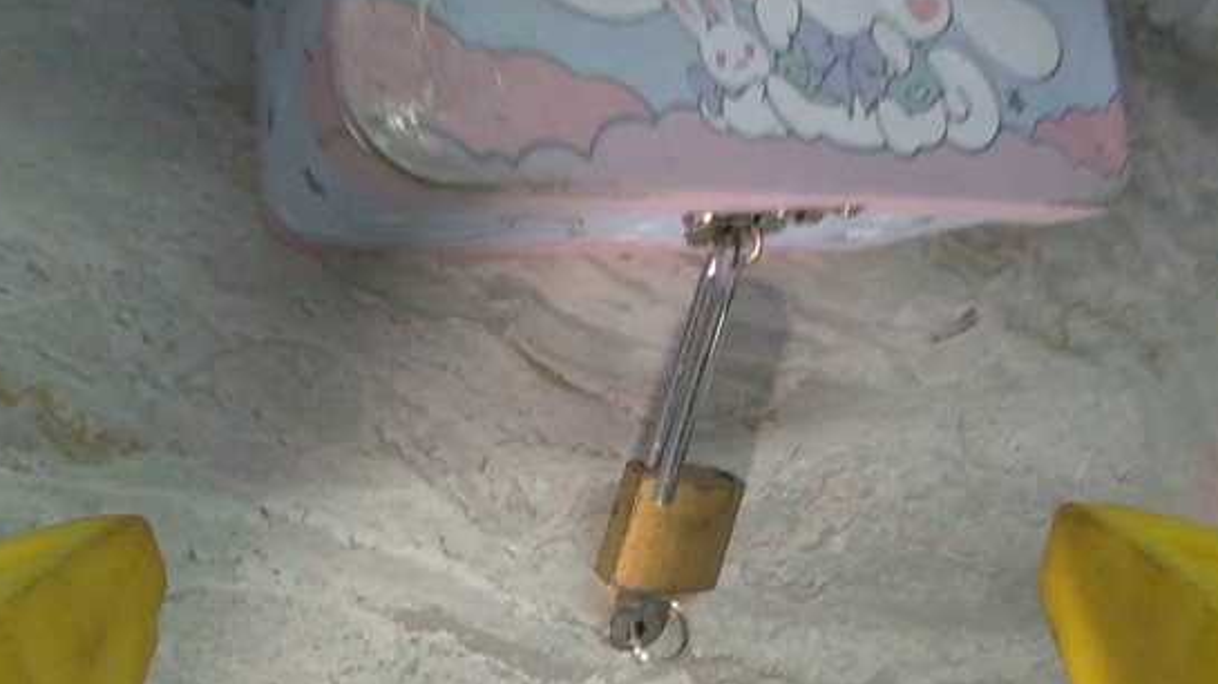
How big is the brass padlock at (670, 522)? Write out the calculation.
Real size ~ 2.8 cm
Edges: (651, 592), (687, 465)
Size in the image = sqrt((687 - 651)**2 + (592 - 465)**2) = 132 px
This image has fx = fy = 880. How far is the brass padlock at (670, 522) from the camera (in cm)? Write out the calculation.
Distance from the camera = focal length * real size / size in the image = 880 * 2.8 / 132 = 18.7 cm
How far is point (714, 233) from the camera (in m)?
0.17
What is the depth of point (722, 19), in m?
0.14
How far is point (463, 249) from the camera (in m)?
0.19
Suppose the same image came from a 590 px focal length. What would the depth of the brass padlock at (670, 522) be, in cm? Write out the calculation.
Distance from the camera = focal length * real size / size in the image = 590 * 2.8 / 132 = 12.5 cm
